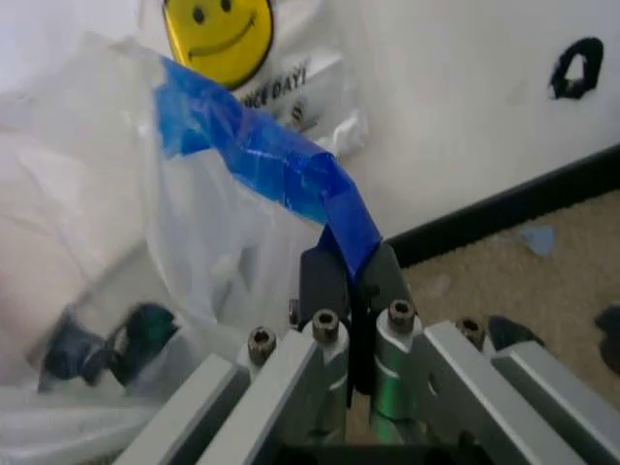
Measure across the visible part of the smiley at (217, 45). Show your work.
Actual span ≈ 12.8 cm
Edges: (170, 45), (270, 45)
Apparent span = 270 - 170 = 100 px
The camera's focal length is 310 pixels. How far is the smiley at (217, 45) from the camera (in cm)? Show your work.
Depth = focal length × actual span / apparent span = 310 × 12.8 / 100 = 39.7 cm
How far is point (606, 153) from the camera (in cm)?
42.1
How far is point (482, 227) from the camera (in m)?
0.485
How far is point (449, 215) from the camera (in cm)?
49.4
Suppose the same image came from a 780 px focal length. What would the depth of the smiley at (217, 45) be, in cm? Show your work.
Depth = focal length × actual span / apparent span = 780 × 12.8 / 100 = 99.8 cm
